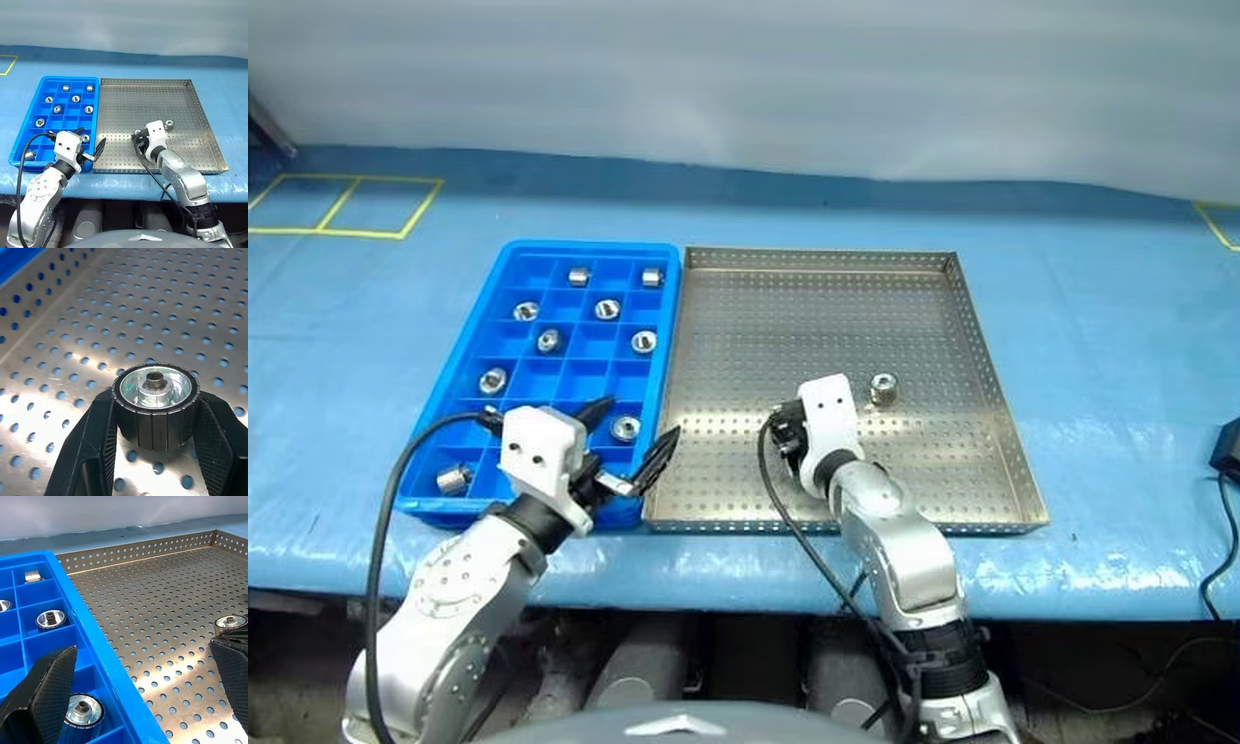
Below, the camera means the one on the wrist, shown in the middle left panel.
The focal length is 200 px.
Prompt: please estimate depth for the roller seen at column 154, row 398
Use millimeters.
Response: 83 millimetres

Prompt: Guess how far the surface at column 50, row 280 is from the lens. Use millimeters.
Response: 189 millimetres

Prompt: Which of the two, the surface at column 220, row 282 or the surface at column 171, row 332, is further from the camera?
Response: The surface at column 220, row 282

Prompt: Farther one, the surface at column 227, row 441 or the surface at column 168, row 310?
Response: The surface at column 168, row 310

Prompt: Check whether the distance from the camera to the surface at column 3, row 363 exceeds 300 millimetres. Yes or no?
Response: No

